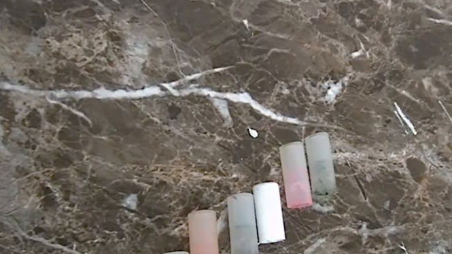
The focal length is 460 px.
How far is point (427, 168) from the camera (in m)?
0.324
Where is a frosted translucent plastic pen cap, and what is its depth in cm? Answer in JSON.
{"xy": [266, 192], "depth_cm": 26.2}
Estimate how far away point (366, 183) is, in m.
0.303
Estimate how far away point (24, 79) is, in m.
0.243
